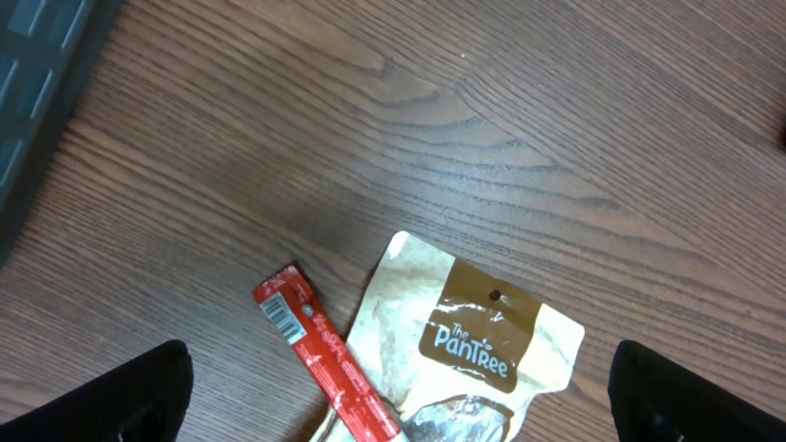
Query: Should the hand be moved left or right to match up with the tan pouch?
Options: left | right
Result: right
